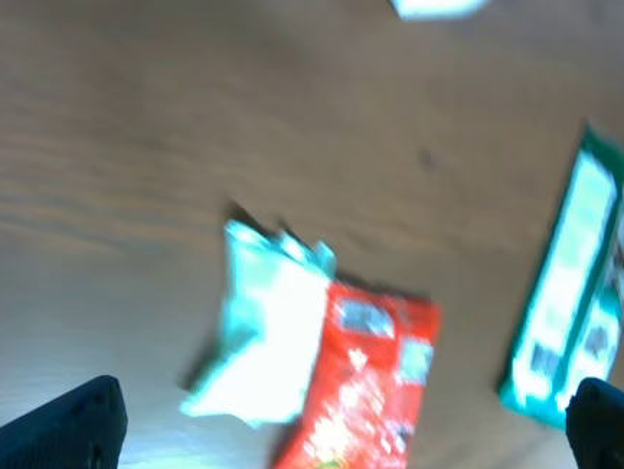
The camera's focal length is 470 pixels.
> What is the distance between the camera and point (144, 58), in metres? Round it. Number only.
0.32
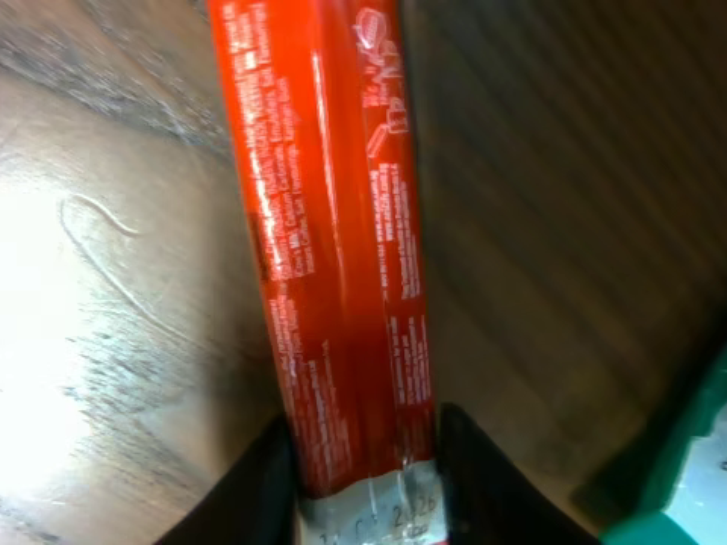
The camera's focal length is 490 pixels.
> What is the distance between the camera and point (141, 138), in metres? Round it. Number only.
0.08
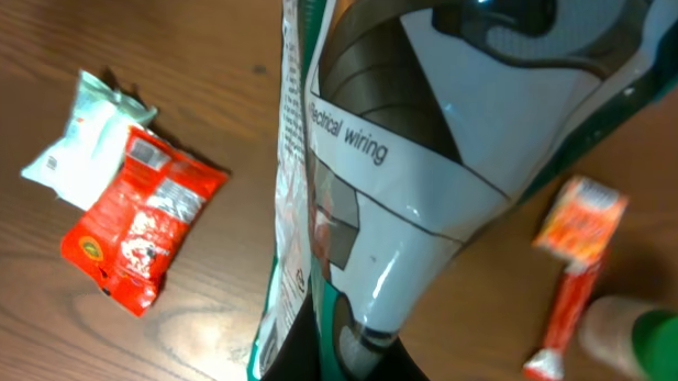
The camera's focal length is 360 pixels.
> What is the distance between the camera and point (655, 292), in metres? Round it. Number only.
0.37
